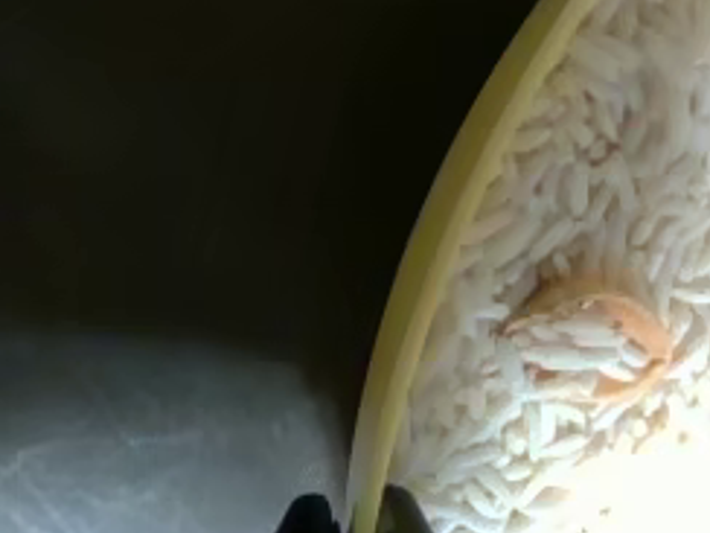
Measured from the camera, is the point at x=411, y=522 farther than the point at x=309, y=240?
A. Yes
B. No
B
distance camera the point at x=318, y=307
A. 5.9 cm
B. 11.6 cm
B
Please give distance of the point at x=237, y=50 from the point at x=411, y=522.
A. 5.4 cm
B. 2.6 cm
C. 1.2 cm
A
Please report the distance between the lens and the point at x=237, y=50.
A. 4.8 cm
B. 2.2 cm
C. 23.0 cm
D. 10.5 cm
D
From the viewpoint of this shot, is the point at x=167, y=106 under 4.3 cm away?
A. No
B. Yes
A
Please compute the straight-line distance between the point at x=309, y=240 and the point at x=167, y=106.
2.3 cm
